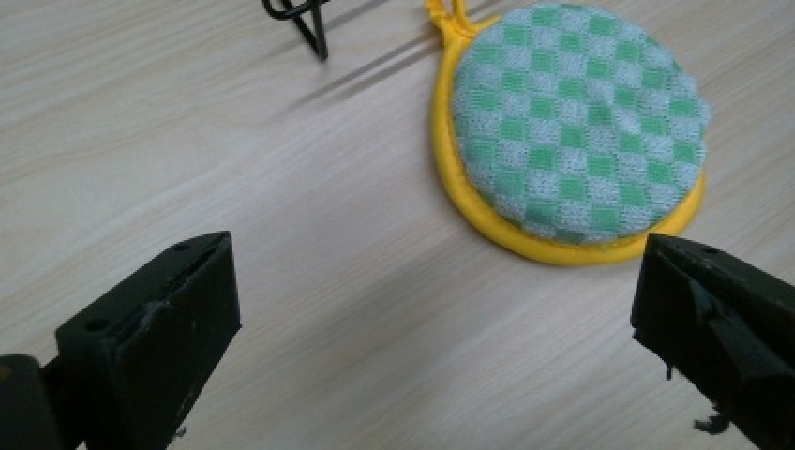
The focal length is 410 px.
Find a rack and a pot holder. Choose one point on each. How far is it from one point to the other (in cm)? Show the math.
Rack: pixel (317, 36), depth: about 17.3 cm
Pot holder: pixel (574, 132), depth: about 16.2 cm
Gap across the image: about 11.3 cm
Depth gap = 17.3 - 16.2 = 1.1 cm
Straight-line distance = sqrt(gap across the image^2 + depth gap^2) = sqrt(11.3^2 + 1.1^2) = 11.4 cm
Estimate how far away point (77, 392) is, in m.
0.056
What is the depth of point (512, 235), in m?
0.166
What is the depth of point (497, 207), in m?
0.161
